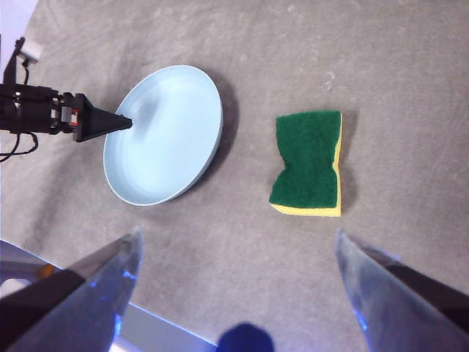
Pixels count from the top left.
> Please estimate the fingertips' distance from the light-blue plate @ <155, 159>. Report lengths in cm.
35.1 cm
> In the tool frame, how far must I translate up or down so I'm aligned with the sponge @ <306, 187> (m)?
down 0.051 m
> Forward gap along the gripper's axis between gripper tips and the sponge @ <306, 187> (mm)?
170 mm
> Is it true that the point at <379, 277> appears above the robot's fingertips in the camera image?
no
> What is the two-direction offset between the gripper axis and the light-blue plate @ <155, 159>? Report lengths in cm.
left 11.7 cm; down 7.4 cm
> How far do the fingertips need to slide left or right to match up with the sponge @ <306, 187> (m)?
right 0.063 m
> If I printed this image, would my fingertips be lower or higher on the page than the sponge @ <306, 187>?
lower
